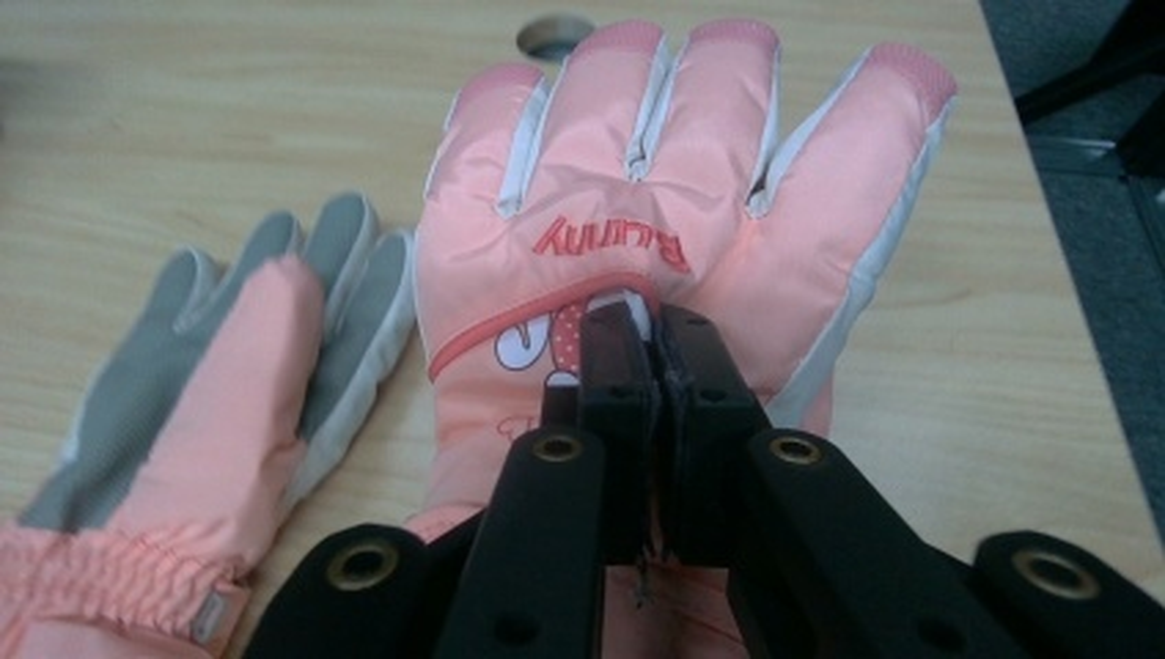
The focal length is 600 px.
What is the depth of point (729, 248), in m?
0.123
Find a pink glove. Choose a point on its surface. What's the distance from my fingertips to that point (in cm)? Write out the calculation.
Where the fingertips would meet: pixel (628, 363), depth ≈ 11.2 cm
Pink glove: pixel (619, 185), depth ≈ 13.0 cm
Forward = object depth - fingertip depth = 13.0 - 11.2 = 1.8 cm
Right of the fingertips ≈ -0.1 cm
Down from the fingertips ≈ -3.8 cm
Distance = √(forward² + right² + down²) = √(1.8² + (-0.1)² + (-3.8)²) = 4.2 cm
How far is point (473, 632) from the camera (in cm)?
4.6
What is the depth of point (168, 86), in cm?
35.6
